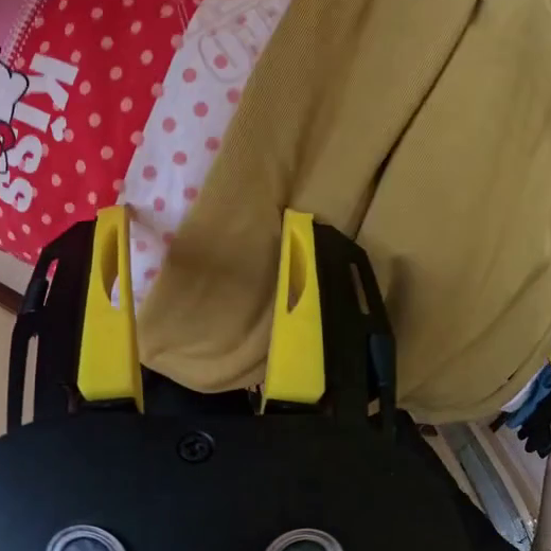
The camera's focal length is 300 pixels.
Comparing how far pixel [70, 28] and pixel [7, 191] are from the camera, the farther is pixel [7, 191].
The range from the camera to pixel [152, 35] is 14 centimetres.
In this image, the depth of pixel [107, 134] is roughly 16 centimetres.
